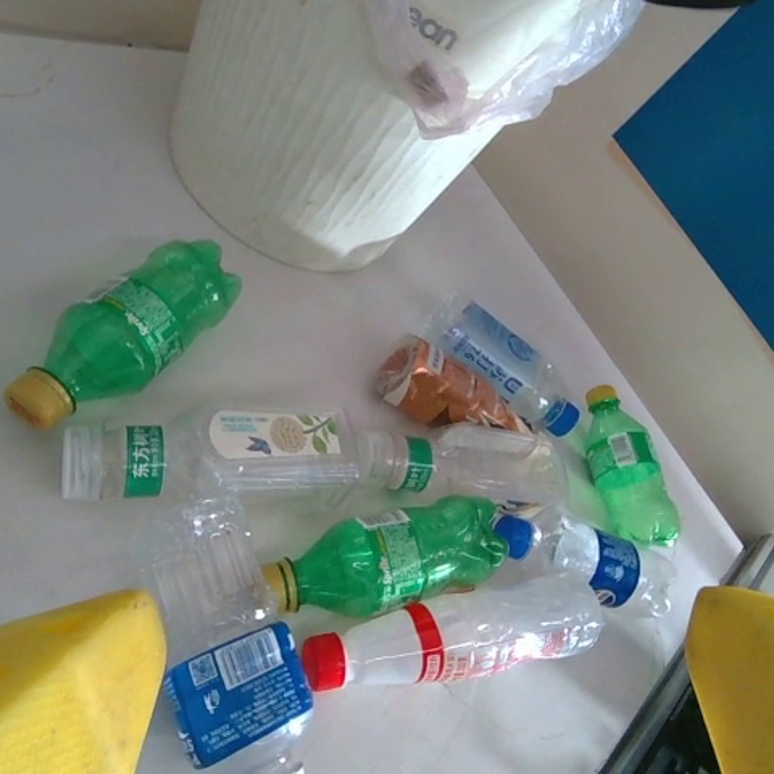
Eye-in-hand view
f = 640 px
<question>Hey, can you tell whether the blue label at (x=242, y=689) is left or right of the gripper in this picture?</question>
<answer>left</answer>
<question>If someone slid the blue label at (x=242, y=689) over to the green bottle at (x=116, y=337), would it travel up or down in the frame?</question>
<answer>up</answer>
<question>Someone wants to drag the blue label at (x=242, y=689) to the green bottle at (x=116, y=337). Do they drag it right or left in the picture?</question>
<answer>left</answer>
